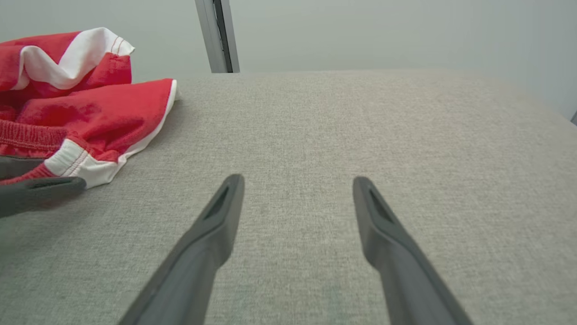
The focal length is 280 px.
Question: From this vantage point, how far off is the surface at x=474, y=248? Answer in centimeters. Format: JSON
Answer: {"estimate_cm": 15.4}

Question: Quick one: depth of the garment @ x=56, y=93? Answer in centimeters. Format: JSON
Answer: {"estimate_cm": 23.7}

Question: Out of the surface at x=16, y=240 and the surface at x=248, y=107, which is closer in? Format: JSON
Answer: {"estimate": "surface at x=16, y=240"}

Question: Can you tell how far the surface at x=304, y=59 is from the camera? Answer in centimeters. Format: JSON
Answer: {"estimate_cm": 66.4}

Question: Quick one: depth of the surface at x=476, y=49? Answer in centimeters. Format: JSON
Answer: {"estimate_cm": 63.1}

